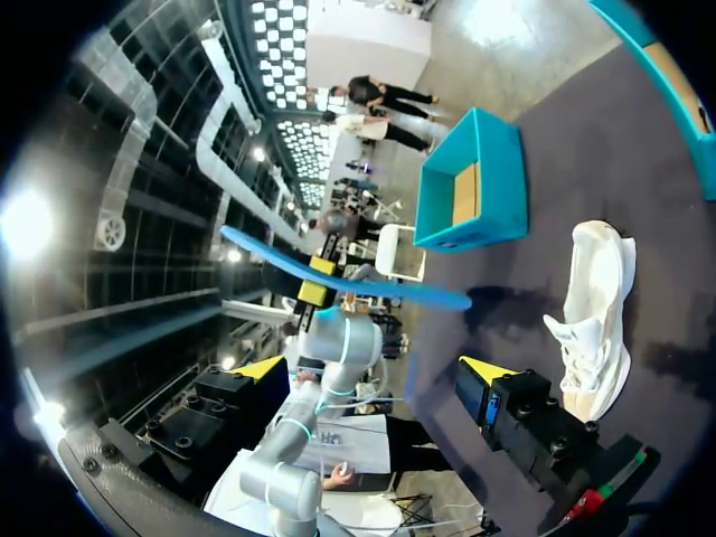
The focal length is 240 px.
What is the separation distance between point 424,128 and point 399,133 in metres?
0.825

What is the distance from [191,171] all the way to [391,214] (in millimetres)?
4668

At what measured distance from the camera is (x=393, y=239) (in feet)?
6.629

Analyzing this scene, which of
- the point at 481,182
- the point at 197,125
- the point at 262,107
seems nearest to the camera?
the point at 481,182

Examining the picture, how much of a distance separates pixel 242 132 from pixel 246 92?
1.241 m

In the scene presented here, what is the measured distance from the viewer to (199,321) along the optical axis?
4900 mm

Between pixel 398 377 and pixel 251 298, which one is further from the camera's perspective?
pixel 251 298

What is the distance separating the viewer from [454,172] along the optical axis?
0.751 m

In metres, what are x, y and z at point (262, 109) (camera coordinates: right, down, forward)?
(-3.460, -5.157, 5.366)

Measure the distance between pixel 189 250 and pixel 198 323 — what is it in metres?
1.959

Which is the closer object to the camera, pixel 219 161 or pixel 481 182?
pixel 481 182

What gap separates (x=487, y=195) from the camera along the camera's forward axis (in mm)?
402

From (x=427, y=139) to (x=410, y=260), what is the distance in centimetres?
207.3

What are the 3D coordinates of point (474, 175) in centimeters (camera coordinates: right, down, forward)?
(32.0, -31.7, 65.0)

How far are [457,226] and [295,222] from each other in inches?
302.65

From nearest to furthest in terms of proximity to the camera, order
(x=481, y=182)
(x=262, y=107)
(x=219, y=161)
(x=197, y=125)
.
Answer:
(x=481, y=182), (x=197, y=125), (x=219, y=161), (x=262, y=107)

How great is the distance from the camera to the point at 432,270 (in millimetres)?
917

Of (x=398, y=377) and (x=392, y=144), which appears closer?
(x=398, y=377)

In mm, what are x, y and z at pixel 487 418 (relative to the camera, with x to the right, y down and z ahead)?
(47, 60, 76)

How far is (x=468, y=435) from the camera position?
48.0 centimetres

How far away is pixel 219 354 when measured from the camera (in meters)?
5.810

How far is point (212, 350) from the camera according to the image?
5508mm

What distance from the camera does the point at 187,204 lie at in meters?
3.911
